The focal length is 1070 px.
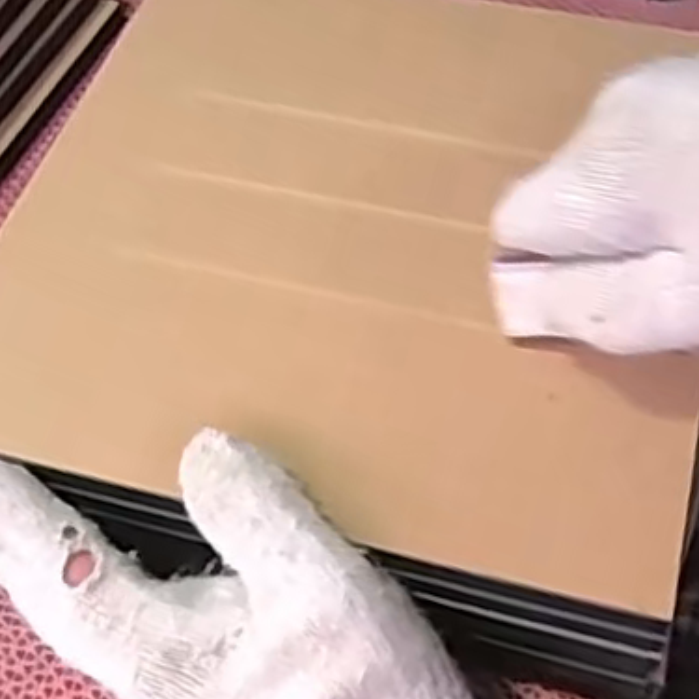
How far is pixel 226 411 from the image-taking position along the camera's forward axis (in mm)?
339

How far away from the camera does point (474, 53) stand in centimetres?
41.2

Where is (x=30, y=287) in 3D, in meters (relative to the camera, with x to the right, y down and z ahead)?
(-0.107, -0.021, 0.366)

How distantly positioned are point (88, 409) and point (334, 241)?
99 mm

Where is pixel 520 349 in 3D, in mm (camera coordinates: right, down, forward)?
(55, 0, 337)

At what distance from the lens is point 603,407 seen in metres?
0.327

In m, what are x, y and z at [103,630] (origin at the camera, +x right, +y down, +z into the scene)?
(-0.070, 0.080, 0.308)

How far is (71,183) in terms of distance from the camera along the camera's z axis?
0.387 m

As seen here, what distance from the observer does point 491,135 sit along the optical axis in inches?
15.44

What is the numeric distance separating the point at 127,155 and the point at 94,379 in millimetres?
92

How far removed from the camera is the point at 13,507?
32.0 cm

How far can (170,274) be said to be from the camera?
0.364m

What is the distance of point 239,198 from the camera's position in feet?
1.251

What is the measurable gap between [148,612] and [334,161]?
17.4 cm

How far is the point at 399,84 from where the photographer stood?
1.336ft
